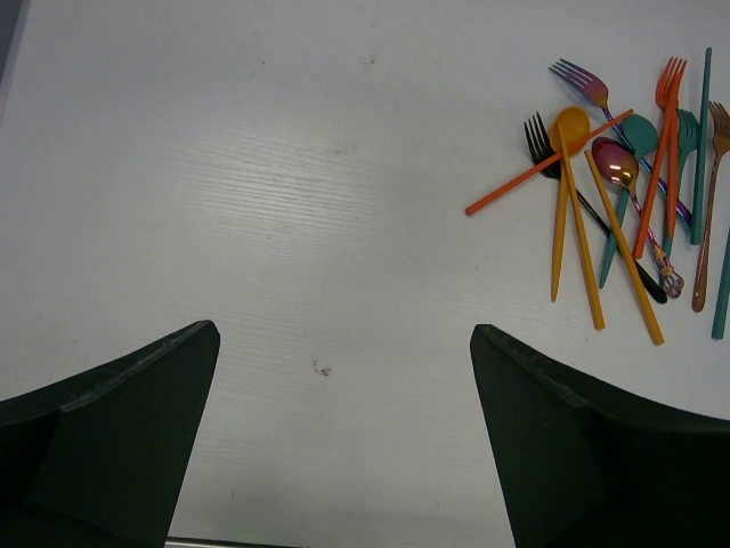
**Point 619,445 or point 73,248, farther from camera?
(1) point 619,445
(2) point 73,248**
2

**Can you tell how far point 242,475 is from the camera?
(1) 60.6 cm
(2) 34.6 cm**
2

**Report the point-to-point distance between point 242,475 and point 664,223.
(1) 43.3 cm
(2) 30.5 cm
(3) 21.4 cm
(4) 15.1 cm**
1

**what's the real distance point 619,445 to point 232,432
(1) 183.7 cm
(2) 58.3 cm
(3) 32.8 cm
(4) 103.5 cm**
3

